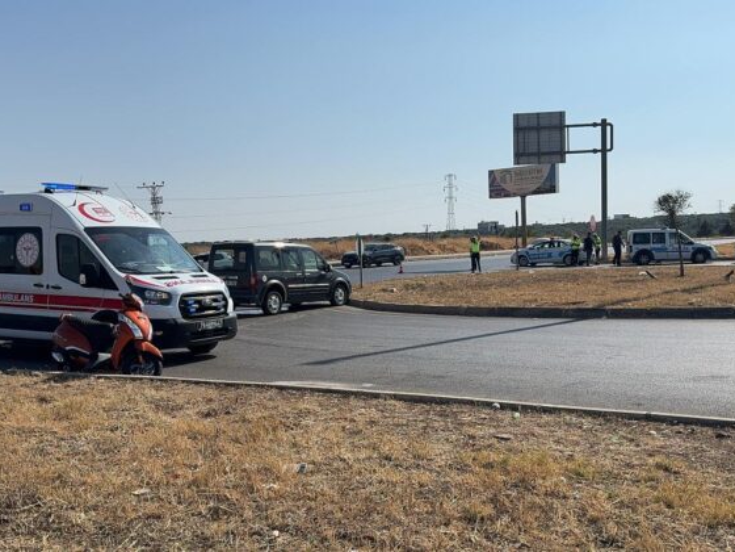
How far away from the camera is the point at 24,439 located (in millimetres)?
6208

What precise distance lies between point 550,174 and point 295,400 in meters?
55.8

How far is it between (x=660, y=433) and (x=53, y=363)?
8.63 metres

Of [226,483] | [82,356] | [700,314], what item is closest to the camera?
[226,483]

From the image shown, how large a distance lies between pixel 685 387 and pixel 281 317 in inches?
442

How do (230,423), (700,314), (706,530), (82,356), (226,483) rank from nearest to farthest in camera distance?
1. (706,530)
2. (226,483)
3. (230,423)
4. (82,356)
5. (700,314)

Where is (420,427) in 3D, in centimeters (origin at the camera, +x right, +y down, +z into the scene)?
(44, 126, 647)

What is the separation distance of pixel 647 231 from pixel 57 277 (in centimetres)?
3012

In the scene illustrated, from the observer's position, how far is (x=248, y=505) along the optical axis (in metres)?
4.57

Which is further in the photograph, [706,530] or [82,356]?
[82,356]

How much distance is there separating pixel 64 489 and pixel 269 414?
236cm

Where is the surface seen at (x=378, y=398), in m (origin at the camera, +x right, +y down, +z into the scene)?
(0.11, 1.22, 7.74)

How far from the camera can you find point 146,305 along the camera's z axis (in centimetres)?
1064

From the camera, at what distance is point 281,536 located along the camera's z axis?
413 centimetres

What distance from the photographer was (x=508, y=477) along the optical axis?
4952 millimetres

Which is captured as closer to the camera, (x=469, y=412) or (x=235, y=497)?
(x=235, y=497)

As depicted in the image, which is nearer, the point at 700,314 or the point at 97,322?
the point at 97,322

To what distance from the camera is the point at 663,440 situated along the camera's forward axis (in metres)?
5.93

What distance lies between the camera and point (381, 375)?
9.58 meters

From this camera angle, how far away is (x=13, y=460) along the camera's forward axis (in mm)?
5541

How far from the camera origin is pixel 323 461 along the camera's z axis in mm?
5464

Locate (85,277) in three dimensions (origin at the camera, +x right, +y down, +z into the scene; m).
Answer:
(-3.90, 0.03, 10.87)

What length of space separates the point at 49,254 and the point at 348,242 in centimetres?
6583
